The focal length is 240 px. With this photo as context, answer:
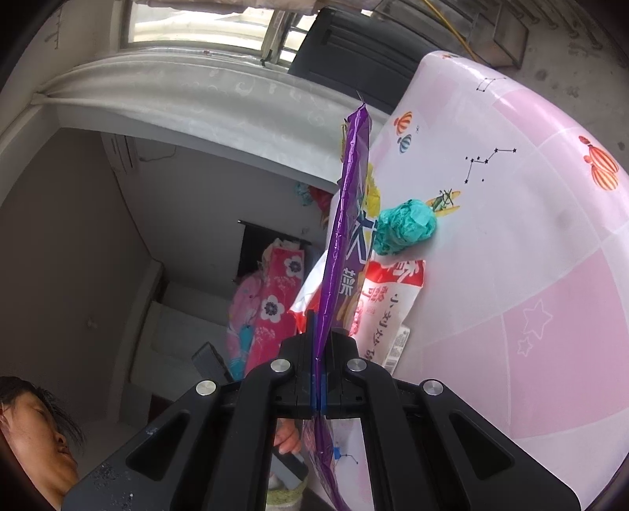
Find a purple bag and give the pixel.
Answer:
[346,236]

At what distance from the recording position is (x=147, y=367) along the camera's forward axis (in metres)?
2.963

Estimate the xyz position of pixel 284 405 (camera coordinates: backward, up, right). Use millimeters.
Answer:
(-64, -45, -11)

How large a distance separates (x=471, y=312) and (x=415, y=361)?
0.278 ft

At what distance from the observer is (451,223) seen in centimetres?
24.3

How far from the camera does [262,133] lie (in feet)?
2.722

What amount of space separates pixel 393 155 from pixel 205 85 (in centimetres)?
81.0

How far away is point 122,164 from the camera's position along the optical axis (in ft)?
5.582

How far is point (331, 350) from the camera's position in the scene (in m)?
0.091

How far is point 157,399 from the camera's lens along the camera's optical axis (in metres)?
2.797

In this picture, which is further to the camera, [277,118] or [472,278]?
[277,118]

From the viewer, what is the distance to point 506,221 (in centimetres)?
16.7

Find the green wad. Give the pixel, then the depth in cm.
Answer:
(405, 230), 24.7 cm

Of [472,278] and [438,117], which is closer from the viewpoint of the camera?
[472,278]

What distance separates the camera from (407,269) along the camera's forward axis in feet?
0.908

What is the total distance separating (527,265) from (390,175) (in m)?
0.347

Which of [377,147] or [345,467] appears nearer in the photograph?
[345,467]

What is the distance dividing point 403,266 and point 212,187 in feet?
7.729

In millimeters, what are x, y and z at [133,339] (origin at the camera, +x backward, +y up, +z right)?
(-2882, -1286, -3012)
